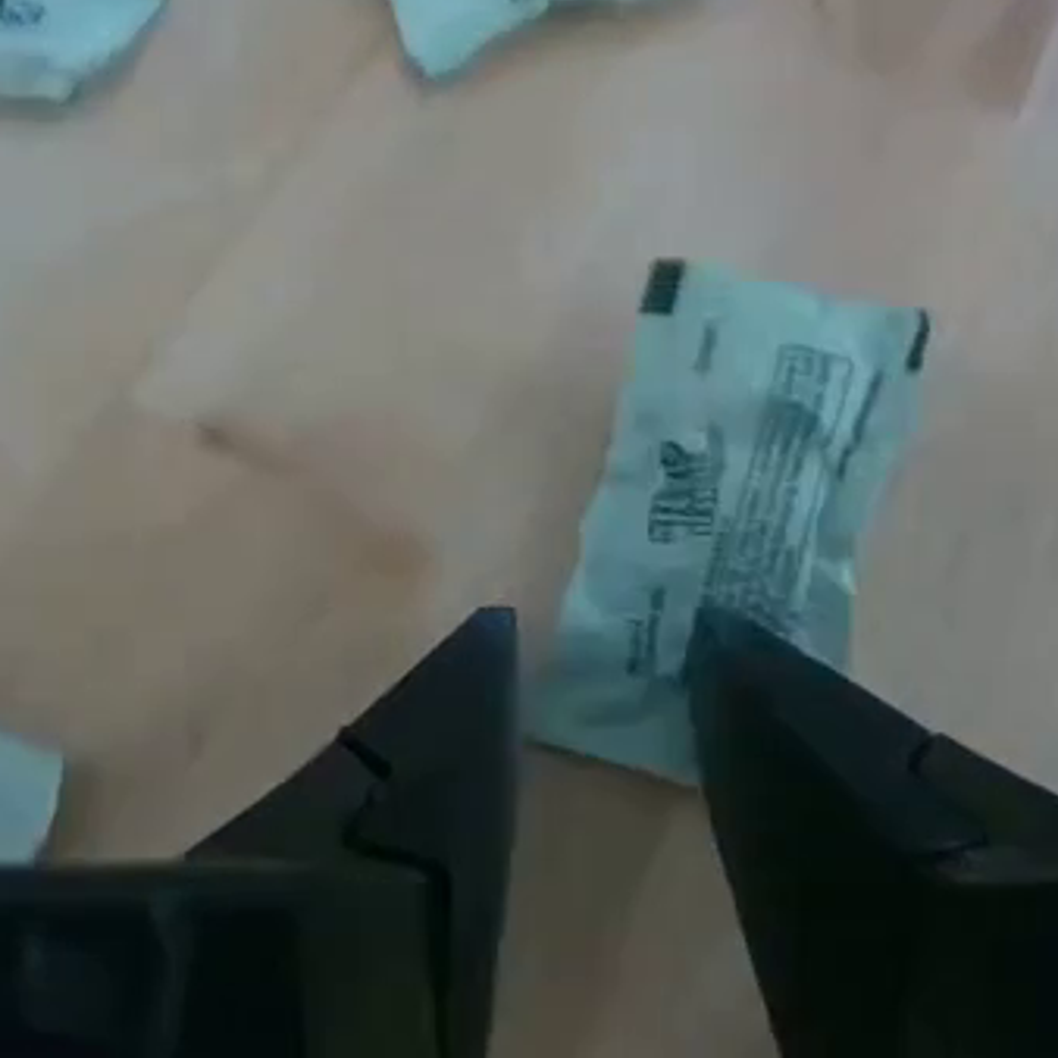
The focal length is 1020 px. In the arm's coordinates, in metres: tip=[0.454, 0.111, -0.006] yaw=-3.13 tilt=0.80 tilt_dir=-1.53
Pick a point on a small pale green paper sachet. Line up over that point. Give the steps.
Small pale green paper sachet: at (762, 427)
Spot straight below the gripper: (628, 663)
Error right in the image ~ 0.015 m
Error up in the image ~ 0.025 m
Image right, in the arm's axes = (cos(yaw), sin(yaw)) = (cos(-3.13), sin(-3.13)) = (-1.000, -0.012)
Image up, in the arm's axes = (-sin(yaw), cos(yaw)) = (0.012, -1.000)
Move = error right * image right + error up * image up = 0.015 * (-1.000, -0.012) + 0.025 * (0.012, -1.000) = (-0.015, -0.025) m
Goal = tip + move = (0.454, 0.111) + (-0.015, -0.025) = (0.439, 0.086) m
Distance to move = sqrt((-0.015)**2 + (-0.025)**2) = 0.029 m
Already lined up (within 0.02 m)? 0.029 >= 0.02, so no
